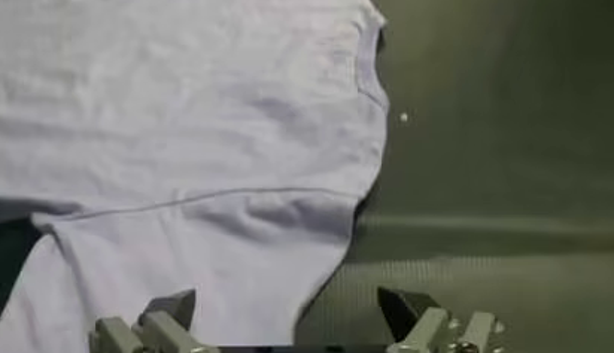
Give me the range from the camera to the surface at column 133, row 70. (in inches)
Approximately 16.6 in.
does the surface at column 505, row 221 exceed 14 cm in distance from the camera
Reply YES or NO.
YES.
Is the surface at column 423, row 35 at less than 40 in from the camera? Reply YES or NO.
YES.
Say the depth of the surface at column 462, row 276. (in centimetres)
Approximately 27.7 cm.
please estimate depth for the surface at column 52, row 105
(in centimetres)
Approximately 38.5 cm.
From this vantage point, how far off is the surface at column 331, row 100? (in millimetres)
Approximately 388 mm.
